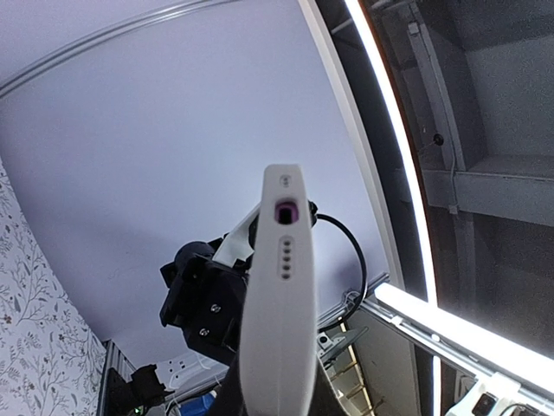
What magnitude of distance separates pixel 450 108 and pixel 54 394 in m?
2.632

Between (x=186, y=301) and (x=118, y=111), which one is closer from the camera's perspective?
(x=186, y=301)

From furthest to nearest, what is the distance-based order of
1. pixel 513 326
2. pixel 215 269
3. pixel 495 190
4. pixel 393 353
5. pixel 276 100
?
1. pixel 393 353
2. pixel 513 326
3. pixel 495 190
4. pixel 276 100
5. pixel 215 269

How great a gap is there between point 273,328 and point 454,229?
2993 mm

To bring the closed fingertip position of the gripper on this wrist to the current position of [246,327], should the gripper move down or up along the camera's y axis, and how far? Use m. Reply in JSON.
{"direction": "up", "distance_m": 0.024}

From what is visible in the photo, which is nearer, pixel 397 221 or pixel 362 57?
pixel 362 57

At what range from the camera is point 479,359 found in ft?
1.594

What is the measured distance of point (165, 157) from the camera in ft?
2.287

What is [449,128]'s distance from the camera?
81.53 inches

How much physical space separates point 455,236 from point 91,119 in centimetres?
295.8

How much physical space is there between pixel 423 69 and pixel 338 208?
1860 mm

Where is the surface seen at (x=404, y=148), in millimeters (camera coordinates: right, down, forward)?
(988, -418, 2067)

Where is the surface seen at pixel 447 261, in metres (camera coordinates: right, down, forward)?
(1.800, 0.594, 2.664)

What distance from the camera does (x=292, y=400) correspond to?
0.179ft

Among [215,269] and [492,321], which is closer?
[215,269]

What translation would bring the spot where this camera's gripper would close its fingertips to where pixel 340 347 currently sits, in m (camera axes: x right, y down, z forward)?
(0.208, 0.396, 0.743)

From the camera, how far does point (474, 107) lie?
2.069 m

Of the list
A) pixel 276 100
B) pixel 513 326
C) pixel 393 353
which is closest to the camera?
pixel 276 100

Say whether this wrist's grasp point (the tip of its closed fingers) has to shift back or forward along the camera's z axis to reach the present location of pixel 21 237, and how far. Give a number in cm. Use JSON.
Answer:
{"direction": "forward", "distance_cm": 38.3}

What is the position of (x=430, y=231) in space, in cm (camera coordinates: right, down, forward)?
(131.4, 23.4, 224.0)

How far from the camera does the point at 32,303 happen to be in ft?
1.371

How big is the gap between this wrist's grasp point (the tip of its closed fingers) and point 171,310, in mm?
142

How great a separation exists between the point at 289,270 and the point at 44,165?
0.765 meters

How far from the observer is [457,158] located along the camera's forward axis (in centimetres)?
211.3

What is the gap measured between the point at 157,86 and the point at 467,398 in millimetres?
1004

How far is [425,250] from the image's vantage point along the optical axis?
229.4 centimetres

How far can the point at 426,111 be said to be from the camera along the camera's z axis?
8.043ft
